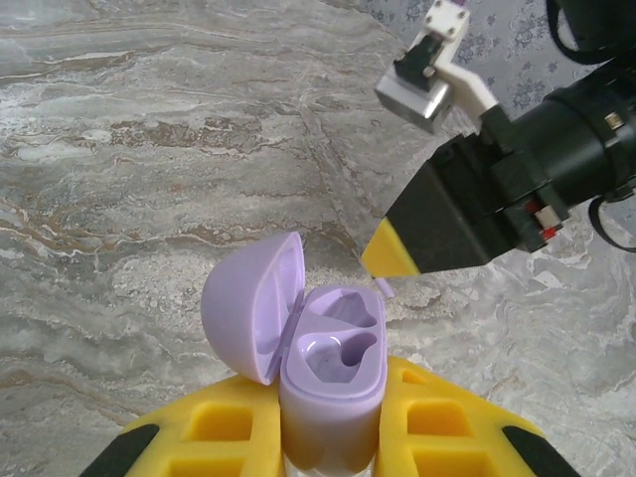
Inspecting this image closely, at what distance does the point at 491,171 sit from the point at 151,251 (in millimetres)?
190

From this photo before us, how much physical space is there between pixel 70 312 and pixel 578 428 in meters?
0.340

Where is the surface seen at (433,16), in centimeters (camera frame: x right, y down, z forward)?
(5.8, -11.6, 20.1)

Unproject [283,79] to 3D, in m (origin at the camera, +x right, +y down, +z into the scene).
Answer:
(-0.040, -0.165, 0.401)

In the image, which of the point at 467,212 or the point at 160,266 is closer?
the point at 467,212

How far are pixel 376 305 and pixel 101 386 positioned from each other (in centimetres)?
15.5

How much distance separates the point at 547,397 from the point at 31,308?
13.16 inches

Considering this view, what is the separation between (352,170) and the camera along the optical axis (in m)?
0.355

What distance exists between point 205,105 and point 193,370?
0.730 ft

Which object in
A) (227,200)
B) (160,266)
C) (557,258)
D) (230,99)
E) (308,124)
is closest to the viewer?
(160,266)

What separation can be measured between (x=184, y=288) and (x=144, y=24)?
0.284 m

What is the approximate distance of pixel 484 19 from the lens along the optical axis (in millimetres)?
586

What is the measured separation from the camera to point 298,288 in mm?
99

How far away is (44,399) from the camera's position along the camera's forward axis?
0.557ft

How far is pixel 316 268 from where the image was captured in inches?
10.72

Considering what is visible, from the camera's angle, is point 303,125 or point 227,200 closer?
point 227,200

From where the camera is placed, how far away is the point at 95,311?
0.655 feet

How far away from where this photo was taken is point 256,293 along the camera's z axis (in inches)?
2.65

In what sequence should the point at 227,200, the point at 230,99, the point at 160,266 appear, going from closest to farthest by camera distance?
the point at 160,266 < the point at 227,200 < the point at 230,99

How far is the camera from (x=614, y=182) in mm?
189

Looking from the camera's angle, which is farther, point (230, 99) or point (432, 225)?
point (230, 99)

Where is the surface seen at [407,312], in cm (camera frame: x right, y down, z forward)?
(6.1, 5.3, 28.1)

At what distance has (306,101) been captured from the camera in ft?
1.285
